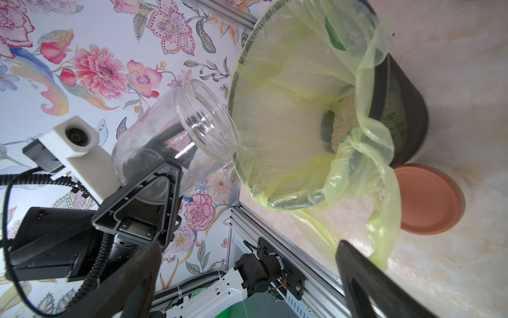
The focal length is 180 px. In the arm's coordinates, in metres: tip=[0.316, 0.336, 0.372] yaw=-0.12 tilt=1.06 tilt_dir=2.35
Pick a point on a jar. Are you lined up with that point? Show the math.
Jar: at (186, 130)
Spot straight below the gripper: (421, 200)
Gap right in the picture ≈ -0.054 m
Gap up in the picture ≈ 0.069 m
Picture right, in the arm's axes = (cos(yaw), sin(yaw)) = (cos(-0.12), sin(-0.12)) = (0.993, -0.120)
Picture up, in the arm's axes = (-sin(yaw), cos(yaw)) = (0.120, 0.993)
Move = gap right · picture right + gap up · picture up = -0.054 · (0.993, -0.120) + 0.069 · (0.120, 0.993) = (-0.045, 0.075) m
New position = tip + move = (0.316, 0.336) + (-0.045, 0.075) = (0.271, 0.411) m
Distance to move = √((-0.045)² + 0.075²) = 0.087 m
Lined up (within 0.02 m)? 0.087 ≥ 0.02, so no
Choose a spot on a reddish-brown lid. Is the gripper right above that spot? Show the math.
Reddish-brown lid: at (431, 193)
Spot straight below the gripper: (421, 200)
Gap right in the picture ≈ 0.031 m
Gap up in the picture ≈ 0.019 m
Picture right, in the arm's axes = (cos(yaw), sin(yaw)) = (cos(-0.12), sin(-0.12)) = (0.993, -0.120)
Picture up, in the arm's axes = (-sin(yaw), cos(yaw)) = (0.120, 0.993)
Move = gap right · picture right + gap up · picture up = 0.031 · (0.993, -0.120) + 0.019 · (0.120, 0.993) = (0.033, 0.015) m
New position = tip + move = (0.316, 0.336) + (0.033, 0.015) = (0.349, 0.351) m
Distance to move = √(0.033² + 0.015²) = 0.036 m
Lined up (within 0.02 m)? 0.036 ≥ 0.02, so no
